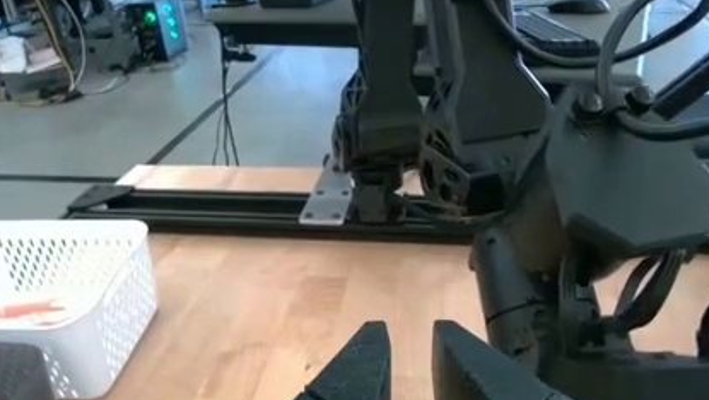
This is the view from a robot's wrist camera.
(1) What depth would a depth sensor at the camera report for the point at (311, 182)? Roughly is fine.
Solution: about 72 cm
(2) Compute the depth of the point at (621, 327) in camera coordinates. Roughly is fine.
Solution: about 24 cm
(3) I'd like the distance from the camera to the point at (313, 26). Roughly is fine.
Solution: about 100 cm
